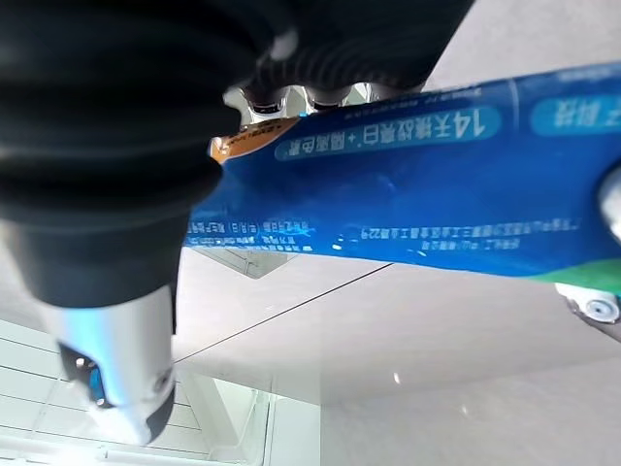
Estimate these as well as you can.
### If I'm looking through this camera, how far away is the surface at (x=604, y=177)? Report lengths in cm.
roughly 9 centimetres

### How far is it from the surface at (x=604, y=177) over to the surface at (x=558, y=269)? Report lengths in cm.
roughly 3 centimetres

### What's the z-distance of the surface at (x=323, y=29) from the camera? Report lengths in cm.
roughly 6 centimetres

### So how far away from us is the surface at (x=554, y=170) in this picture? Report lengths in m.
roughly 0.09 metres

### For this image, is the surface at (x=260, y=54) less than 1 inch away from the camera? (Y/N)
N

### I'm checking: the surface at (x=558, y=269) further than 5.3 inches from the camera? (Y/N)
N

